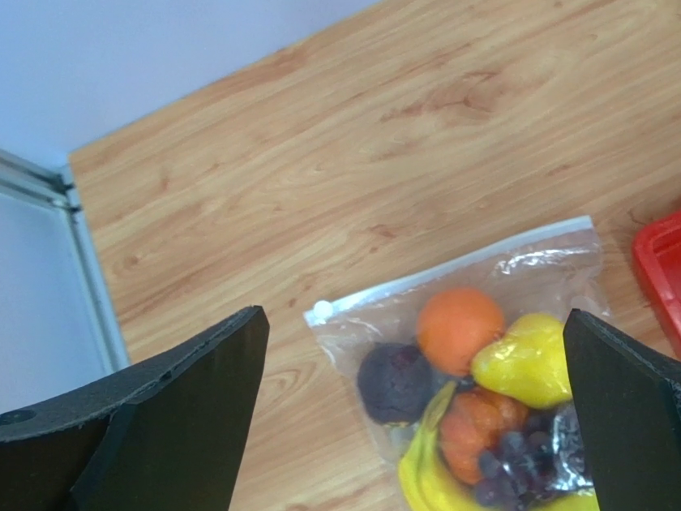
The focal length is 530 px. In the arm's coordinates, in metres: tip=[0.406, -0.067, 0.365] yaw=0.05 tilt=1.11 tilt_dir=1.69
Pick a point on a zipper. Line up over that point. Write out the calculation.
Zipper: at (440, 272)
Going straight down, the gripper lands at: (465, 362)
Offset right in the picture ≈ -0.027 m
Offset up in the picture ≈ 0.087 m
Picture right, in the arm's axes = (cos(yaw), sin(yaw)) = (cos(0.05), sin(0.05)) = (0.999, 0.050)
Picture up, in the arm's axes = (-sin(yaw), cos(yaw)) = (-0.050, 0.999)
Move = offset right × picture right + offset up × picture up = -0.027 × (0.999, 0.050) + 0.087 × (-0.050, 0.999) = (-0.031, 0.086) m
Target = tip + move = (0.406, -0.067) + (-0.031, 0.086) = (0.375, 0.019) m
Length of the move = √((-0.031)² + 0.086²) = 0.091 m
Lined up before the move (within 0.02 m)? 0.091 ≥ 0.02, so no
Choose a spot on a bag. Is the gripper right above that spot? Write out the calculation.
Bag: at (555, 264)
Going straight down, the gripper lands at: (465, 362)
Offset right in the picture ≈ 0.082 m
Offset up in the picture ≈ 0.095 m
Picture right, in the arm's axes = (cos(yaw), sin(yaw)) = (cos(0.05), sin(0.05)) = (0.999, 0.050)
Picture up, in the arm's axes = (-sin(yaw), cos(yaw)) = (-0.050, 0.999)
Move = offset right × picture right + offset up × picture up = 0.082 × (0.999, 0.050) + 0.095 × (-0.050, 0.999) = (0.077, 0.099) m
Target = tip + move = (0.406, -0.067) + (0.077, 0.099) = (0.483, 0.032) m
Length of the move = √(0.077² + 0.099²) = 0.125 m
Lined up (within 0.02 m)? 0.125 ≥ 0.02, so no
